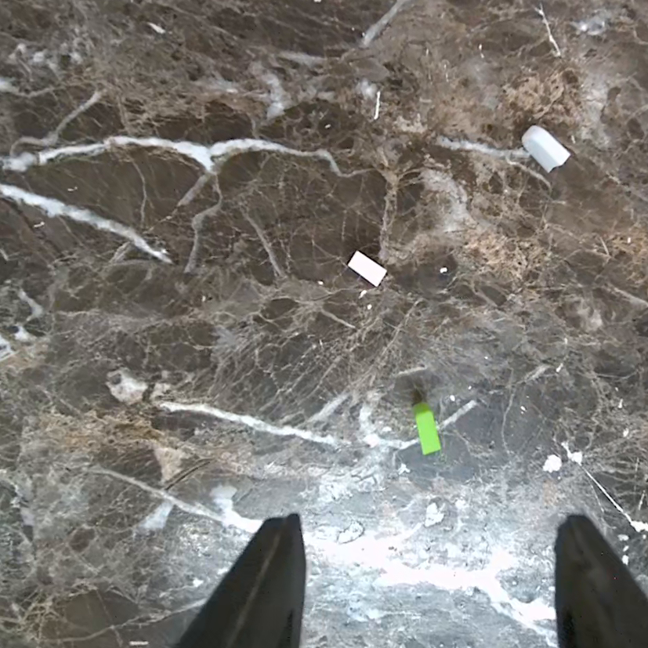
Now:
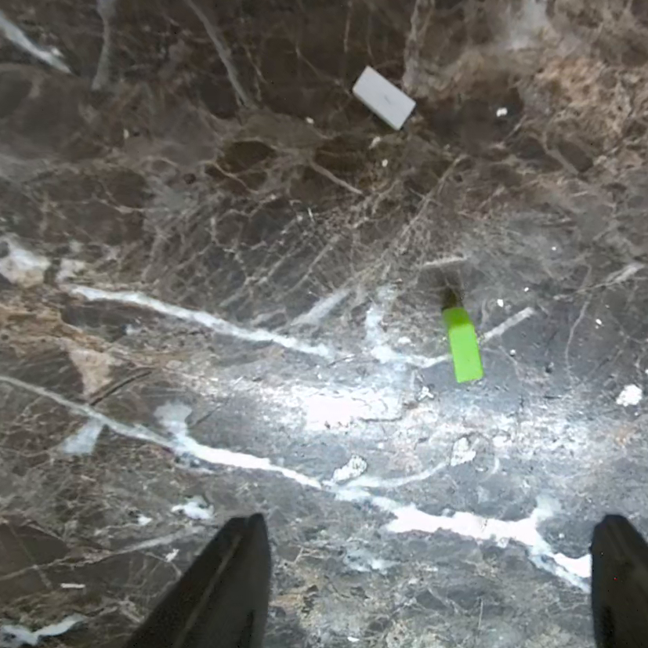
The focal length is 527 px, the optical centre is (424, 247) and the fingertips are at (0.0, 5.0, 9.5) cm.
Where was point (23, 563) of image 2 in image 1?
[103, 624]
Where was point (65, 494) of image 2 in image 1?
[140, 562]
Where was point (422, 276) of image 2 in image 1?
[397, 382]
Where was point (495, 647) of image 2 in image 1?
out of view
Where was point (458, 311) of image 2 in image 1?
[423, 405]
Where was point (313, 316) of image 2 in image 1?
[322, 414]
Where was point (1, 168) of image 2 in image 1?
[122, 324]
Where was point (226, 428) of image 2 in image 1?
[261, 502]
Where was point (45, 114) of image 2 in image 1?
[154, 289]
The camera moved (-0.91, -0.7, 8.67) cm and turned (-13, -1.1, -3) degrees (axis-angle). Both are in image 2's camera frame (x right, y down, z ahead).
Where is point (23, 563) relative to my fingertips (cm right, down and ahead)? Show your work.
Same point in image 1: (103, 624)
Lens distortion: small
Without the rotation = (103, 624) rotated by (13, 1.1, 3) degrees = (139, 449)
Parallax in x = 139 - 23 = 116 px
Pixels from centre = 139 - 424 = -285 px
Depth = (focal length * move right - pixels from centre * move ahead) / parallax = (527 * (-0.91) - (-285) * 8.67) / 116 = (-479.57 - (-2470.95)) / 116 = 1991.38 / 116 = 17.2 cm
Right of the camera: about -13.1 cm
Down from the camera: about 9.7 cm
From the fingertips = (right, down, depth) - fingertips = (-13.1, 9.7, 17.2) - (0.0, 5.0, 9.5) = (-13.1, 4.7, 7.7) cm
Would closing now pinch that exact spot? no
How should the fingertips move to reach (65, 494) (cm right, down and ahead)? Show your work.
Same point in image 1: (140, 562)
Lens distortion: small
Without the rotation = (140, 562) rotated by (13, 1.1, 3) degrees = (168, 402)
Parallax in x = 168 - 65 = 103 px
Pixels from centre = 168 - 424 = -256 px
Depth = (focal length * move right - pixels from centre * move ahead) / parallax = (527 * (-0.91) - (-256) * 8.67) / 103 = (-479.57 - (-2219.52)) / 103 = 1739.95 / 103 = 16.9 cm
Right of the camera: about -11.5 cm
Down from the camera: about 7.4 cm
From the fingertips = (right, down, depth) - fingertips = (-11.5, 7.4, 16.9) - (0.0, 5.0, 9.5) = (-11.5, 2.4, 7.4) cm
Would closing now pinch that exact spot? no
